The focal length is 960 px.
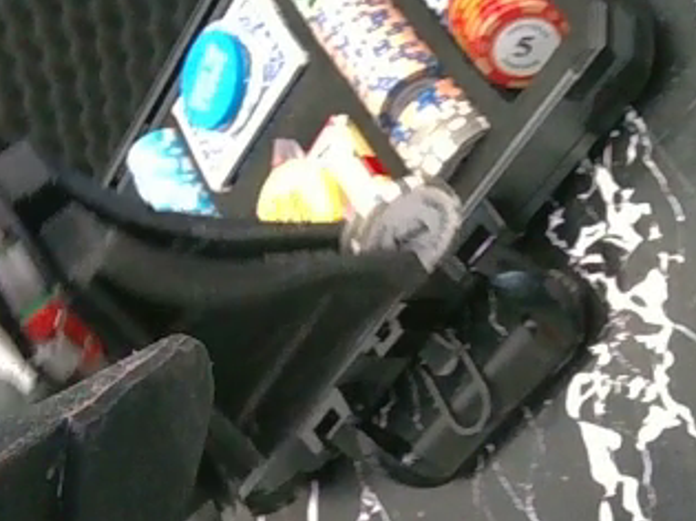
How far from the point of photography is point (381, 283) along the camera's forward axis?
29.8cm

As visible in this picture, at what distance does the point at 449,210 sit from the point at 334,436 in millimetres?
183

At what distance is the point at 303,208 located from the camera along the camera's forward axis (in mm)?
424

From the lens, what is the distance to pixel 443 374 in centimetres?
43.1

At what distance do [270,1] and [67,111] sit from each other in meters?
0.18

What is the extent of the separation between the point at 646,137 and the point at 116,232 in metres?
0.23

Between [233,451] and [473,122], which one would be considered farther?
[473,122]

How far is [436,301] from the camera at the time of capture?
422mm

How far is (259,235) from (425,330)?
0.16 meters

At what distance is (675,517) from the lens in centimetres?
36.7

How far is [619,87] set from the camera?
14.35 inches

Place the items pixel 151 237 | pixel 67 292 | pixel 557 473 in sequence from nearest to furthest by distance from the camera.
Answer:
pixel 67 292
pixel 151 237
pixel 557 473

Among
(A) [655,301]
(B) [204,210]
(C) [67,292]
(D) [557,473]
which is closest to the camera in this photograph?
(C) [67,292]

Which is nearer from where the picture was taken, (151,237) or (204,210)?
(151,237)

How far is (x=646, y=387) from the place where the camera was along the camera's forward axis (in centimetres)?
37.9

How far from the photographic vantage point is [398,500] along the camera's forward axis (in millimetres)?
485

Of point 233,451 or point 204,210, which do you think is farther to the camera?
point 204,210

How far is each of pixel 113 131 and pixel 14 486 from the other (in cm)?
52.2

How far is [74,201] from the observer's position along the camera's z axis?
0.25 meters

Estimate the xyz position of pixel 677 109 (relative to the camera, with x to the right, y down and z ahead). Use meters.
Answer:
(0.133, -0.061, 0.370)

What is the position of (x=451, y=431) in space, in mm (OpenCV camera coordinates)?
(48, 77, 429)

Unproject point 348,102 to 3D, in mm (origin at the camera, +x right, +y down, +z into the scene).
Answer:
(2, -71, 439)

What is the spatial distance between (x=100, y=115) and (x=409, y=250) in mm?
343
